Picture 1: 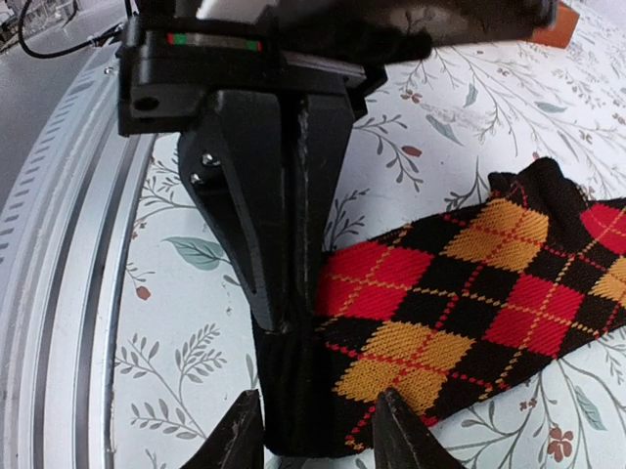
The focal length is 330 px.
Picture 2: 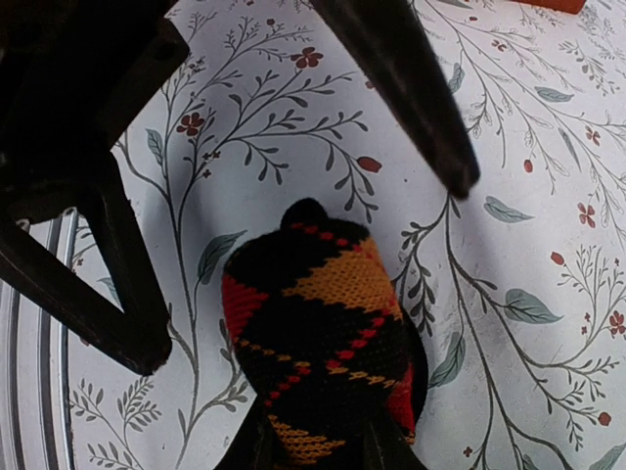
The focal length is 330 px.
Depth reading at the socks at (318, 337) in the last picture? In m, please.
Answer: 0.071 metres
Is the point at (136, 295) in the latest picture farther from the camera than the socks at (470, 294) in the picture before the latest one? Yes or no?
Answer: no
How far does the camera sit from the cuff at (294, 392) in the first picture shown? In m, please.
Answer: 0.100 metres
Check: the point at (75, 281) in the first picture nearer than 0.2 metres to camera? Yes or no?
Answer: yes
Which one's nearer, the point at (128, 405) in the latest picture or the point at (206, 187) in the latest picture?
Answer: the point at (128, 405) in the latest picture
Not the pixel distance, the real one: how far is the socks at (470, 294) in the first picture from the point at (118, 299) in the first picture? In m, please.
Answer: 0.154 metres
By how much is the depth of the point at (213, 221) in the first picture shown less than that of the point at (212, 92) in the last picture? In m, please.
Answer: 0.048 metres
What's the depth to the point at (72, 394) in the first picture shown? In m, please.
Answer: 0.111 metres
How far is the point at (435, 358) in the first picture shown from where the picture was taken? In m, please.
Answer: 0.107 metres
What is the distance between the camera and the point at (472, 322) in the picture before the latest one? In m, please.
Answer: 0.115 metres
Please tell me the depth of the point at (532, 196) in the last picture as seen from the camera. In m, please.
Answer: 0.139 metres
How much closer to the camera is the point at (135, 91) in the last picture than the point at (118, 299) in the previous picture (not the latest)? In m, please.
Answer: 0.046 metres
